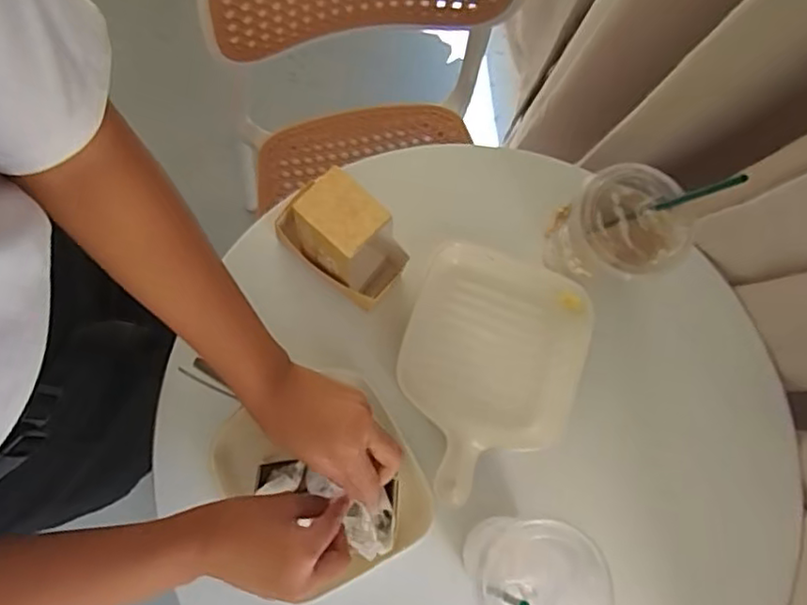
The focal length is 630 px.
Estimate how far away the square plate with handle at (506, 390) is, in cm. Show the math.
Edges: (523, 262), (444, 501)
Actual size ≈ 23.4 cm
Size in pixels = √((523 − 444)² + (501 − 262)²) = 252 px
Distance from the camera = focal length × actual size / size in pixels = 630 × 23.4 / 252 = 58.5 cm
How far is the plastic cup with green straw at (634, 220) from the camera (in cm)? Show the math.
Edges: (546, 258), (747, 175)
Actual size ≈ 18.6 cm
Size in pixels = √((747 − 546)² + (258 − 175)²) = 217 px
Distance from the camera = focal length × actual size / size in pixels = 630 × 18.6 / 217 = 54.0 cm
